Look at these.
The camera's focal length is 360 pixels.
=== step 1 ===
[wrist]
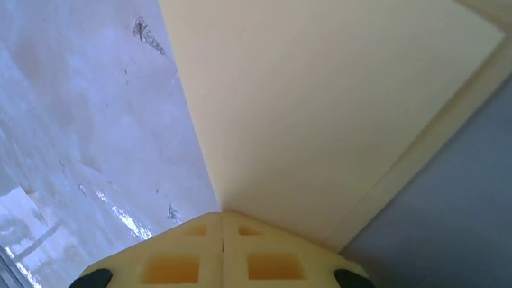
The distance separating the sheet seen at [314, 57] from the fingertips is 53 millimeters.
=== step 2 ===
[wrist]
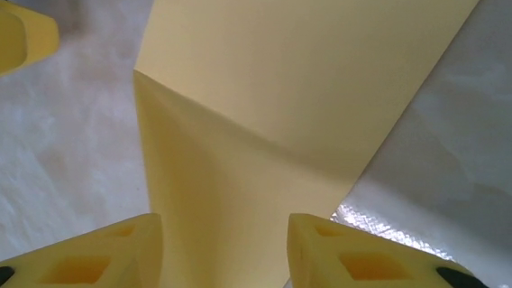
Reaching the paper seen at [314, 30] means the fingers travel 28 millimeters to the right, 42 millimeters up and 42 millimeters forward.
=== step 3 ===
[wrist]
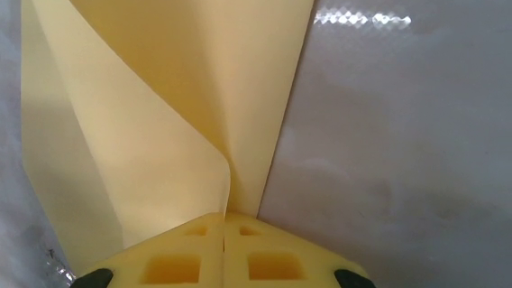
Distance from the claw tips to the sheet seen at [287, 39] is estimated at 53 millimeters.
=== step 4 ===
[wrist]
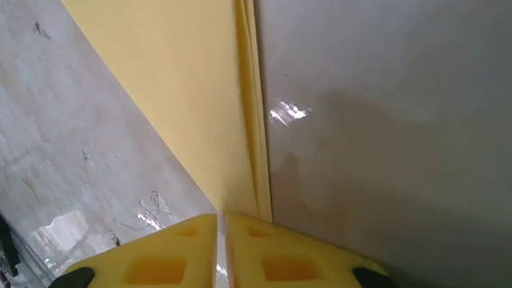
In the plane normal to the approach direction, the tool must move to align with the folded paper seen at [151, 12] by 18 millimeters to the left and 53 millimeters up.
